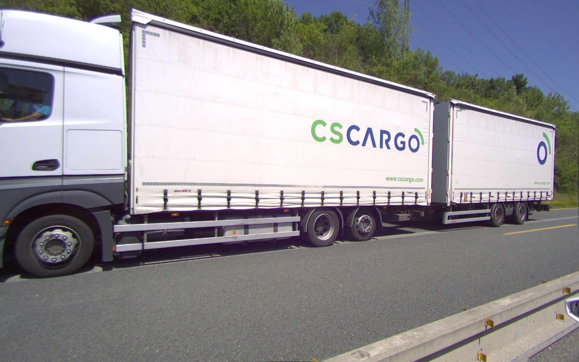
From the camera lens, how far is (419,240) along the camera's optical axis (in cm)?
760

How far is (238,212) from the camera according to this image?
619cm

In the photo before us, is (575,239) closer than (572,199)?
Yes

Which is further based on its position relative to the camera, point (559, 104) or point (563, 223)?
point (559, 104)

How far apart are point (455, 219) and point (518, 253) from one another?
5927mm

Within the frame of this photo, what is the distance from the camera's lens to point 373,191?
24.9 feet

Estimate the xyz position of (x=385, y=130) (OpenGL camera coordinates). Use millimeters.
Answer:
(2447, 1324, -7719)

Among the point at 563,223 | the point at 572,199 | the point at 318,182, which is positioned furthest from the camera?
the point at 572,199

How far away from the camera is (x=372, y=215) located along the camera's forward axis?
7.71m

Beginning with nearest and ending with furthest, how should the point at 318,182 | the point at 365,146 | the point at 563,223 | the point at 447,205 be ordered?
the point at 318,182 → the point at 365,146 → the point at 447,205 → the point at 563,223

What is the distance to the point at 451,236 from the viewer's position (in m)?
8.12

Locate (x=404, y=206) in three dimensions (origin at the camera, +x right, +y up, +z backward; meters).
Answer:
(3.38, -0.68, -8.88)

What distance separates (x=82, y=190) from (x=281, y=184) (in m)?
3.40

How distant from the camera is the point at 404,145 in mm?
8102

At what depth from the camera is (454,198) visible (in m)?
9.92

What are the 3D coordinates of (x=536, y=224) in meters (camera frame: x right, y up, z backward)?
(8.98, -1.46, -10.89)

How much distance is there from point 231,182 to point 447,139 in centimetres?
703

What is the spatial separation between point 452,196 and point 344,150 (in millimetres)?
5218

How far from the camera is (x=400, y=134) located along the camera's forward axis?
802 centimetres

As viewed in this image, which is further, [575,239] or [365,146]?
[575,239]

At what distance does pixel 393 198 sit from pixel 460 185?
10.8ft

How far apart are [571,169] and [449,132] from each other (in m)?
34.0

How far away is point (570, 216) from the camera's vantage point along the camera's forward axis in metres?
13.8
